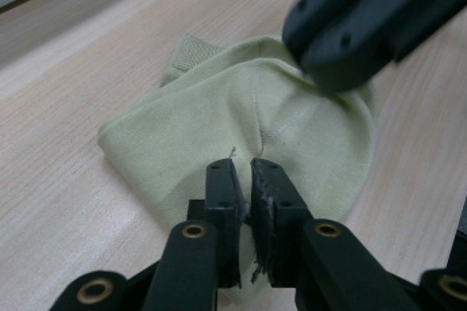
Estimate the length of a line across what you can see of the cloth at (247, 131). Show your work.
Real size ≈ 11.4 cm
Edges: (99, 131), (374, 131)
Apparent size = 374 - 99 = 275 px
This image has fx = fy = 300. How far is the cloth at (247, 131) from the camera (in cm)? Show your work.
Depth = focal length × real size / apparent size = 300 × 11.4 / 275 = 12.4 cm
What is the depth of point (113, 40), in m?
0.153
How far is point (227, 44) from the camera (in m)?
0.163
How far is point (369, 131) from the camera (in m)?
0.130
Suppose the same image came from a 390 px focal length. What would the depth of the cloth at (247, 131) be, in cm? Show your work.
Depth = focal length × real size / apparent size = 390 × 11.4 / 275 = 16.2 cm
